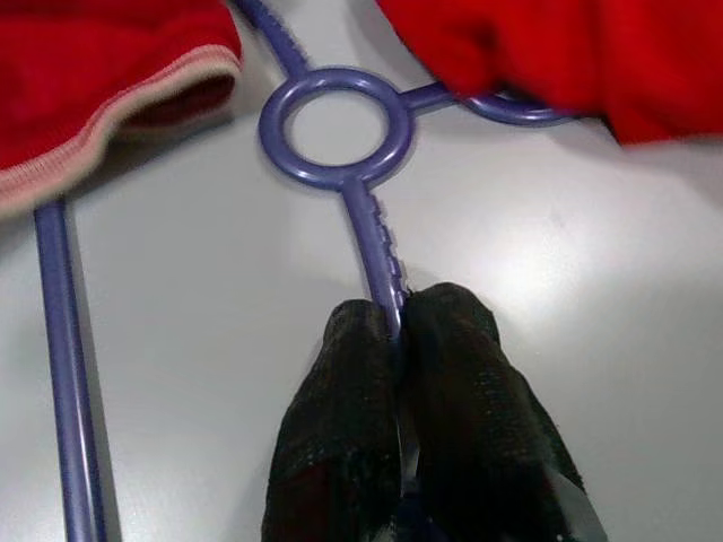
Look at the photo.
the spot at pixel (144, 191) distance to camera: 13 cm
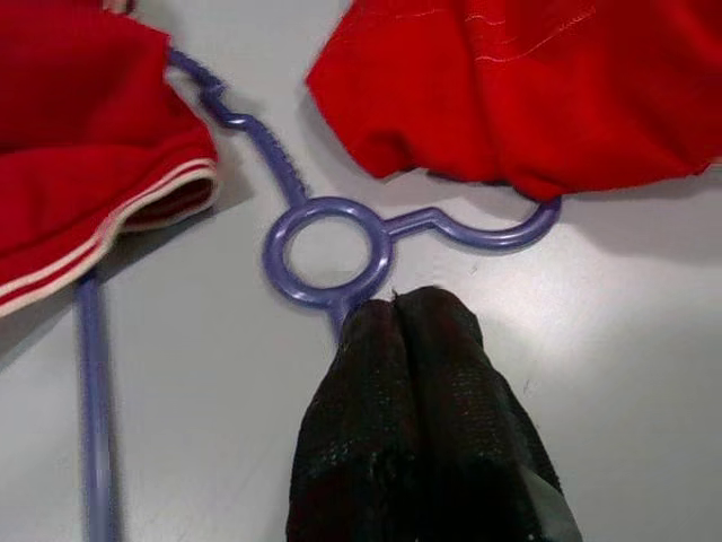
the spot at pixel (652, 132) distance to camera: 15 cm
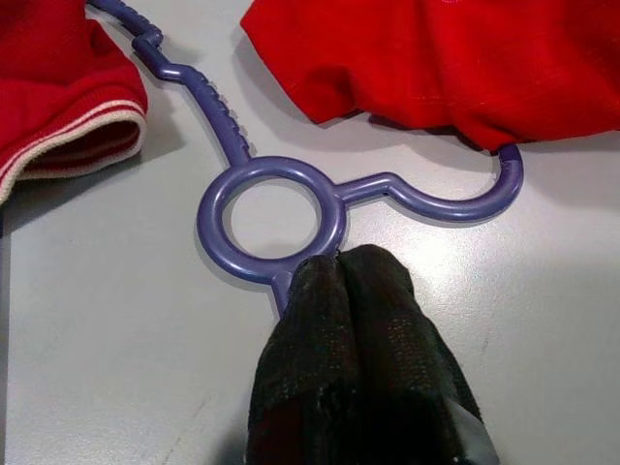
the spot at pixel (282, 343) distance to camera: 7 cm
